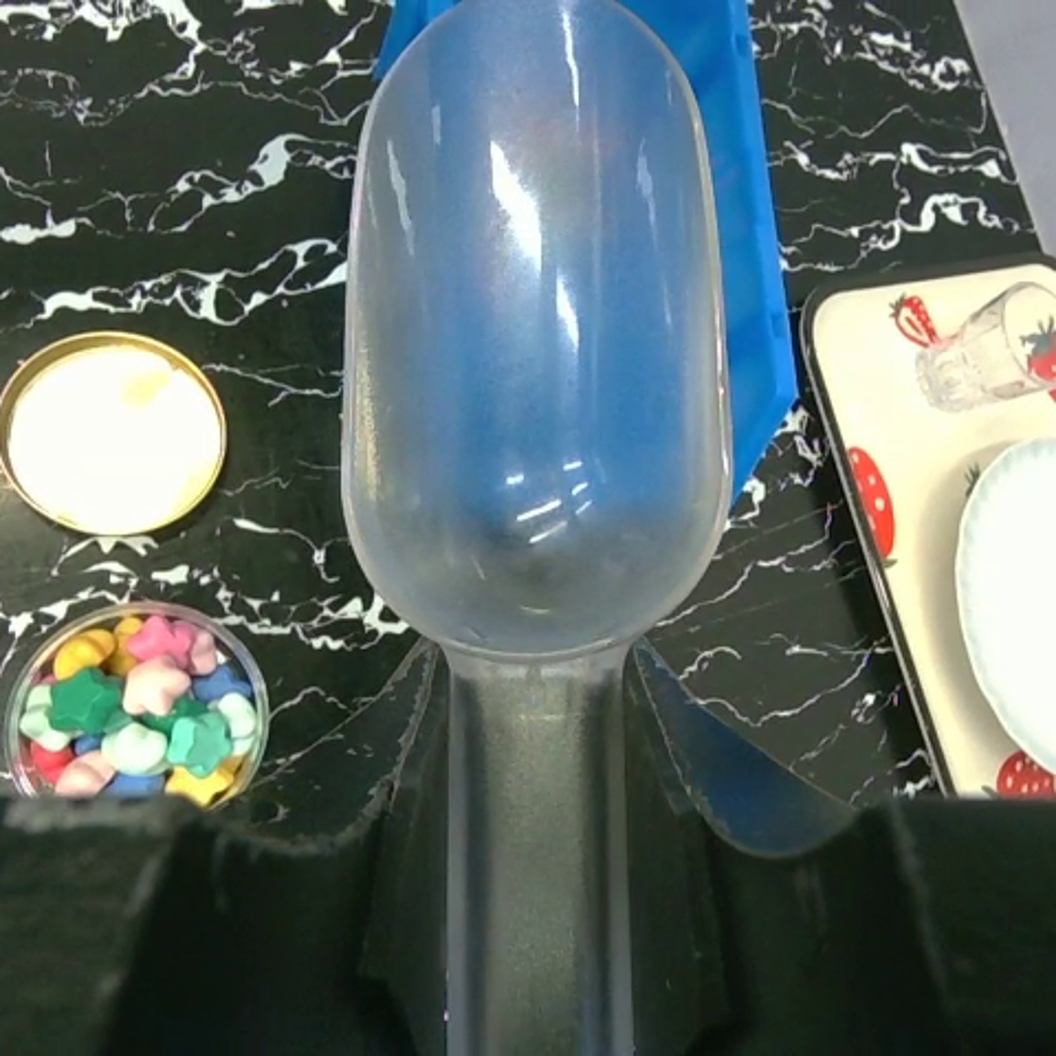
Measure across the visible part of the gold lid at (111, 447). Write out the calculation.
Actual size ≈ 8.5 cm
Edge pixels: (111, 333), (111, 533)
Size in pixels = 533 - 333 = 200 px
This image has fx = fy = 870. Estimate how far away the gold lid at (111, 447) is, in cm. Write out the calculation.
Depth = focal length × actual size / size in pixels = 870 × 8.5 / 200 = 37.0 cm
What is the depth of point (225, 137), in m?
0.402
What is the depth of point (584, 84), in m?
0.124
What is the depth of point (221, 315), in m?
0.386
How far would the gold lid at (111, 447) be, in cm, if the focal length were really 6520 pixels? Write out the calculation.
Depth = focal length × actual size / size in pixels = 6520 × 8.5 / 200 = 277.1 cm
